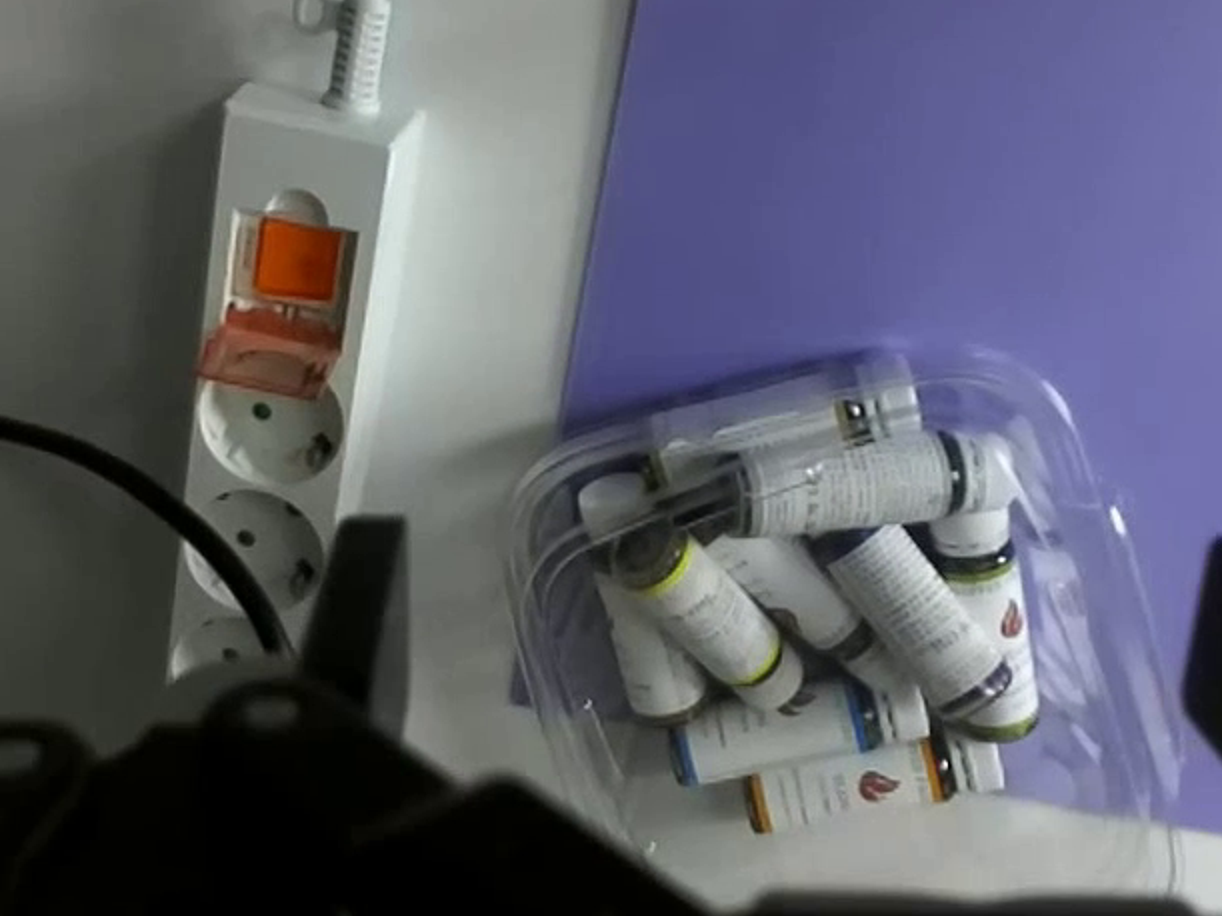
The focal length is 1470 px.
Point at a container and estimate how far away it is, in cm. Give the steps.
Position in the image: (1065, 835)
Edges: (517, 634), (1149, 619)
Span in the image = sqrt((1149 - 517)**2 + (634 - 619)**2) = 632 px
Physical span ~ 19.5 cm
Distance = focal length * physical span / span in the image = 1470 * 19.5 / 632 = 45.4 cm
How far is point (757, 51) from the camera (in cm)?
39.3
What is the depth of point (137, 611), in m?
0.481
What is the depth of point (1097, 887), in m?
0.484
